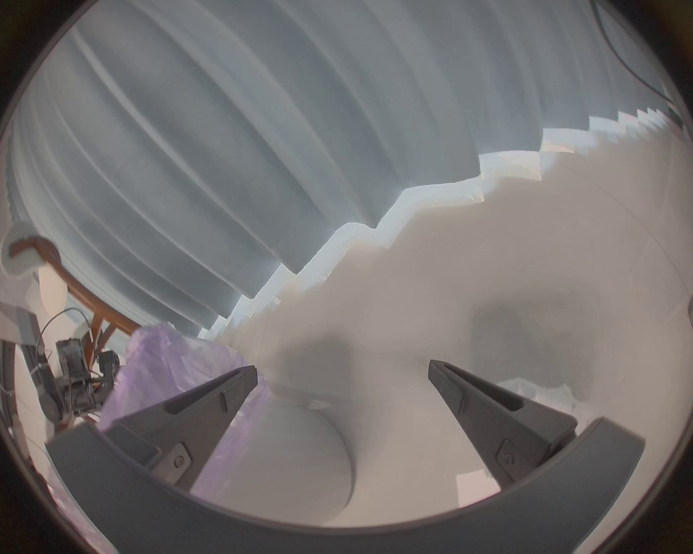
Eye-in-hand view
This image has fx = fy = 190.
* **point (x=493, y=179) depth (from camera):** 27.8 cm.
* **depth reading for point (x=312, y=268):** 47.4 cm.
* **depth of point (x=280, y=327):** 42.1 cm.
* **distance point (x=352, y=357) to point (x=303, y=360):** 10.5 cm.
* **depth of point (x=303, y=360):** 32.0 cm.
* **point (x=280, y=327) ↔ point (x=328, y=229) distance:** 25.9 cm.
